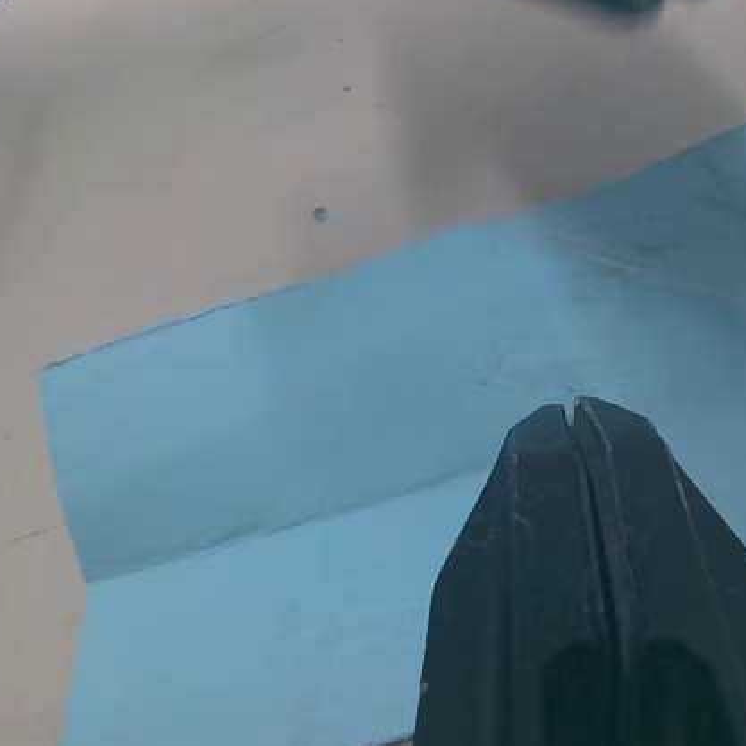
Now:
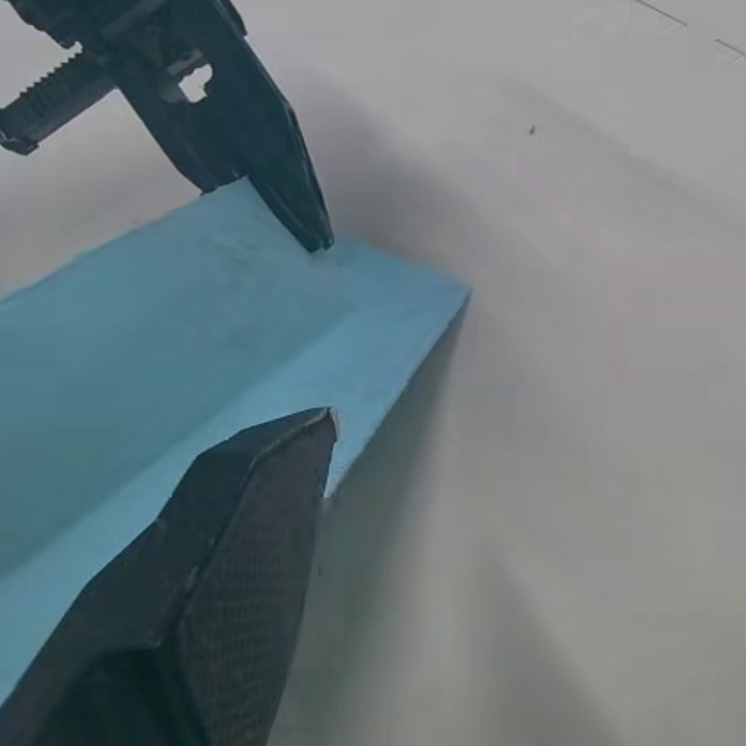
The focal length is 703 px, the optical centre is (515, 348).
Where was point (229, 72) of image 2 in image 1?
out of view
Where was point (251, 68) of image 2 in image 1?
out of view
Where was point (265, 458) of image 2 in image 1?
on the gripper
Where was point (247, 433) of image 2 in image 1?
on the gripper
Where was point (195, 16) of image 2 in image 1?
out of view
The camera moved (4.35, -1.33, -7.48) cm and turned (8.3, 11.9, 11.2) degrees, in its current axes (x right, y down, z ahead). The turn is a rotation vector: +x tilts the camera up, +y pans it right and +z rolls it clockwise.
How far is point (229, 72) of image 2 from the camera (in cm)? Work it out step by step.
Same point in image 1: out of view, so can't triangulate
Estimated depth ≈ 17.2 cm
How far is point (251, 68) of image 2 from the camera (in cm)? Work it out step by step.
Same point in image 1: out of view, so can't triangulate
Estimated depth ≈ 17.2 cm
